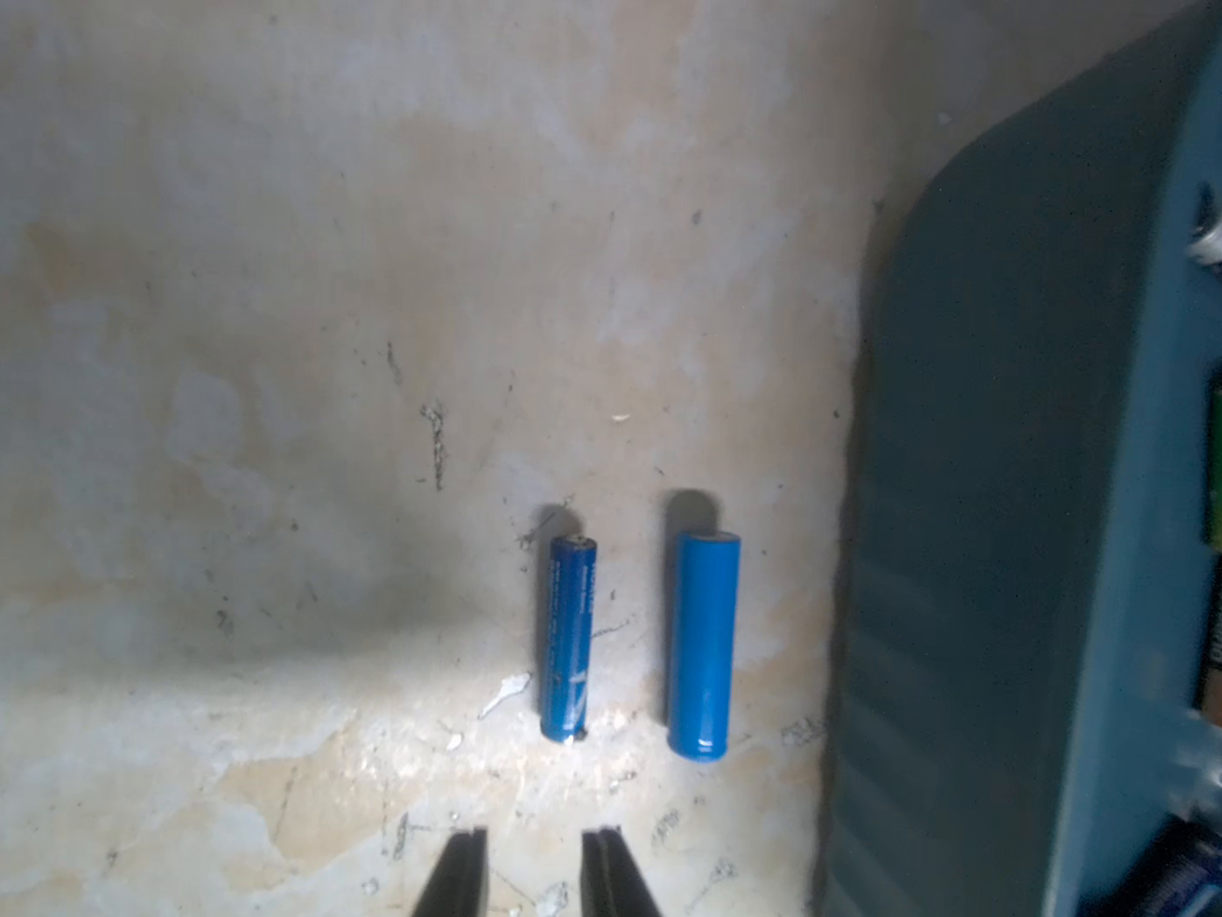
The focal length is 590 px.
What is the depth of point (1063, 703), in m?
0.083
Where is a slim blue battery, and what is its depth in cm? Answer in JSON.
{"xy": [568, 635], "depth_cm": 12.6}
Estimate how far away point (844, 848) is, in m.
0.141
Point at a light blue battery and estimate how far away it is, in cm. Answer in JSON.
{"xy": [704, 644], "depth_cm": 12.9}
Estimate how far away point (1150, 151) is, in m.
0.073
